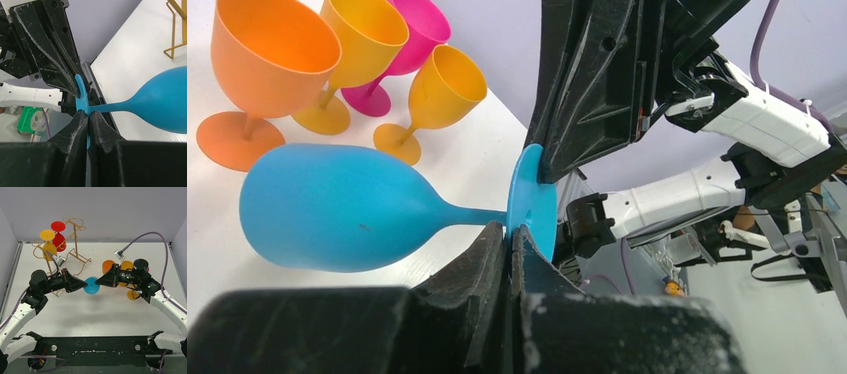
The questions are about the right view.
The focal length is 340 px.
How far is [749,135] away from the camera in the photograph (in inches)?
14.47

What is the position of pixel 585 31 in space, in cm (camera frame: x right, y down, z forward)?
(3.5, -8.8, 18.6)

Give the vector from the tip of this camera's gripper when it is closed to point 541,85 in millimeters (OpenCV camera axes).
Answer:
(16, -76, 40)

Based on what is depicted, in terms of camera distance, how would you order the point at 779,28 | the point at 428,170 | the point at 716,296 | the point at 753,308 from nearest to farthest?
the point at 428,170 < the point at 779,28 < the point at 753,308 < the point at 716,296

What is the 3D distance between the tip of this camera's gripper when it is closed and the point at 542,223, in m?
0.04

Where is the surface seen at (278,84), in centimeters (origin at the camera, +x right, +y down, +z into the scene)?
(-18.9, -8.2, 25.9)

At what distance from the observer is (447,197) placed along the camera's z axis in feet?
1.73

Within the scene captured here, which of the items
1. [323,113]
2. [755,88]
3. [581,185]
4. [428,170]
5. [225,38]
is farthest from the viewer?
[581,185]

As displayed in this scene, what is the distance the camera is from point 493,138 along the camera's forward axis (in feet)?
2.27

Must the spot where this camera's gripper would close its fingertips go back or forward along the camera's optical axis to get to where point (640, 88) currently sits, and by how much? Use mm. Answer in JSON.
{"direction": "forward", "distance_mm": 55}

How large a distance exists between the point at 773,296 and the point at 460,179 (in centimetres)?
262.0

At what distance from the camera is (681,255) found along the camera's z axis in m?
0.95

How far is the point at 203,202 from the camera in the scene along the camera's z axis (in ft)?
1.02

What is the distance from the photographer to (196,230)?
29.9 centimetres

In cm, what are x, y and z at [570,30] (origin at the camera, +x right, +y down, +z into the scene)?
(2.8, -9.1, 19.1)

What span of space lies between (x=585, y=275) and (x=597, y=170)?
0.30 meters

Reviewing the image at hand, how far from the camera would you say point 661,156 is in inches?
31.07

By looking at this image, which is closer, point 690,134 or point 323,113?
point 323,113

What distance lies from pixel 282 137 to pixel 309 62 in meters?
0.13

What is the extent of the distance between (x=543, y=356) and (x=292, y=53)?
38.0 centimetres

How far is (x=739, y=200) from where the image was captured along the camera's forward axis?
46.4 cm

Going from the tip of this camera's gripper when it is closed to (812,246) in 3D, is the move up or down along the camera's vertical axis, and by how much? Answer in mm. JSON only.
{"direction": "down", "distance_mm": 102}

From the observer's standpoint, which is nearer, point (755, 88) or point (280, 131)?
point (755, 88)

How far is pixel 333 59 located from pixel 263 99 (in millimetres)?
65

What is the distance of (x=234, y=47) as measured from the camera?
235 mm

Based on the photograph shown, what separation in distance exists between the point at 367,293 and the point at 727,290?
10.039 feet

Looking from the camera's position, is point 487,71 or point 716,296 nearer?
point 487,71
